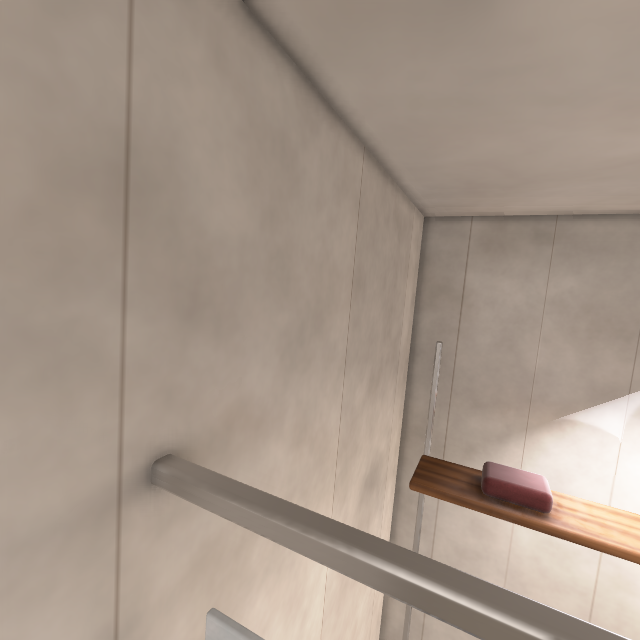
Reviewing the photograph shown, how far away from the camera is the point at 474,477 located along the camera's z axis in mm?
1130

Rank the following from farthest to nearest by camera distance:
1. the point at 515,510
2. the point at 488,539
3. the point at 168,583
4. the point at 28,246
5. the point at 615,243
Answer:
the point at 488,539, the point at 615,243, the point at 515,510, the point at 168,583, the point at 28,246

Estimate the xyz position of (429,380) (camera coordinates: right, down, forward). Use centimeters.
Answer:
(49.7, 27.5, 158.0)

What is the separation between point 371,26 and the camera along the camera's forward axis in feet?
1.489

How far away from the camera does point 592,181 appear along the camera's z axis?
951mm

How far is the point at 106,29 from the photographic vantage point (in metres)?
0.294

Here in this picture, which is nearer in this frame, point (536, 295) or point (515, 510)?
point (515, 510)

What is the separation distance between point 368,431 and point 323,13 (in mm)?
1050

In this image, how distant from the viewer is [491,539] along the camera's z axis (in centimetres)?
149.9

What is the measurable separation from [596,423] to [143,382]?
158.7 cm

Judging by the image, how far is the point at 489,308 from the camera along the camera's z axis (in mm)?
1455

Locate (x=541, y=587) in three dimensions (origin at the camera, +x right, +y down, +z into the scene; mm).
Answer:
(907, 1095, 1425)

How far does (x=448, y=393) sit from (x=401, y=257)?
2.214 ft

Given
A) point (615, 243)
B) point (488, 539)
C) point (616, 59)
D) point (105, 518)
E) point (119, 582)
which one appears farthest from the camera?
point (488, 539)

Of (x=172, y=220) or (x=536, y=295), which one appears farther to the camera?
(x=536, y=295)

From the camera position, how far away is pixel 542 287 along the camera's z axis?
136.7 cm

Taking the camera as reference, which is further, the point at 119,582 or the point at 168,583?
the point at 168,583

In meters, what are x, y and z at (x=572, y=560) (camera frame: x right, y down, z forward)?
(0.996, 0.948, 1.372)

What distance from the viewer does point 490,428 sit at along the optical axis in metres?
1.478

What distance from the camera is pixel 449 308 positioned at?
152.5 centimetres

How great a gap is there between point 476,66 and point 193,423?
644 millimetres

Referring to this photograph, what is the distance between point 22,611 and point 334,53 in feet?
2.374

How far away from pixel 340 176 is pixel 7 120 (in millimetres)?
581
